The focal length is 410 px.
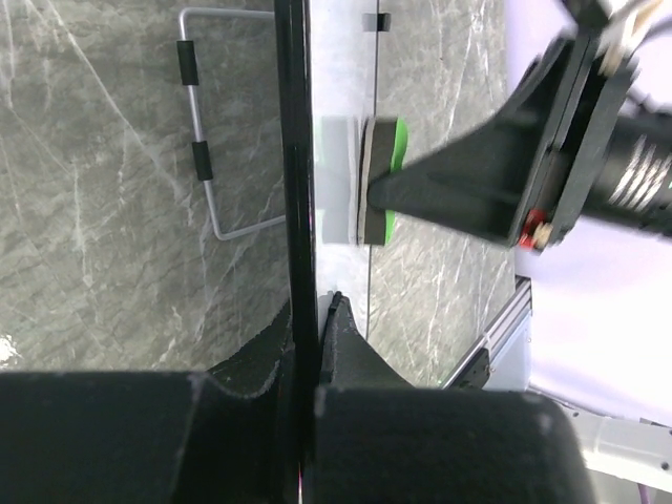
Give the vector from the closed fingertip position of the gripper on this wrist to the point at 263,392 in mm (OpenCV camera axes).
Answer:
(-5, 3, -87)

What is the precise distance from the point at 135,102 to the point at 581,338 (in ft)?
2.706

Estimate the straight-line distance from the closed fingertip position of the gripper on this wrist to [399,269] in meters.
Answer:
0.338

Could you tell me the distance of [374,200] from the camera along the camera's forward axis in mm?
228

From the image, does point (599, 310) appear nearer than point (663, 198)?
No

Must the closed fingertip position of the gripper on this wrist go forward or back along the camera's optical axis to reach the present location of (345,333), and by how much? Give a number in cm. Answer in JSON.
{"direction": "back", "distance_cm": 4.6}

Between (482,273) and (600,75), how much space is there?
479mm

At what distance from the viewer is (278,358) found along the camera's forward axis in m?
0.086

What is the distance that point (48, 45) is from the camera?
215mm

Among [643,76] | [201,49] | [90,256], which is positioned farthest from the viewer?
[643,76]

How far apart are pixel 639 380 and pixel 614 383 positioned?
0.047 m

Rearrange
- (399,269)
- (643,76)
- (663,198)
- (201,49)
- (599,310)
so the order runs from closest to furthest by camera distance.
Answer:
(663,198) < (201,49) < (399,269) < (643,76) < (599,310)

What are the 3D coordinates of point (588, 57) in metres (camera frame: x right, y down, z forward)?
(0.112, -0.087, 0.179)

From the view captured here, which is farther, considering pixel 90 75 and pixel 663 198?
pixel 90 75

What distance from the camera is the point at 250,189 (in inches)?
12.53

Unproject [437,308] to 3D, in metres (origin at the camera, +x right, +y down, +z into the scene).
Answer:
(0.139, 0.072, 0.556)

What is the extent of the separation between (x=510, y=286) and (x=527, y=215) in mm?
571

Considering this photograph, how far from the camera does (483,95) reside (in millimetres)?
541

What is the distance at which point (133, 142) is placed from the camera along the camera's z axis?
0.831 feet

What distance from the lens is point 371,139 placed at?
224 mm

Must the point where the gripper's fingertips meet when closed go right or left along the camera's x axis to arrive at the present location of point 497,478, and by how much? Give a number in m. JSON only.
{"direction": "right", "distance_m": 0.017}

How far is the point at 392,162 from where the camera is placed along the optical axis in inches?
8.89

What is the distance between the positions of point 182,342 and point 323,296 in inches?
8.89

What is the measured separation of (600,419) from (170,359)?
46.1 centimetres

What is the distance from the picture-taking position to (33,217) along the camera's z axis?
224 millimetres

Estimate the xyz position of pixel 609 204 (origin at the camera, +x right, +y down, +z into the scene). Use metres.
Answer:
(0.135, -0.025, 0.199)

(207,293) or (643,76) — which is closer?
(207,293)
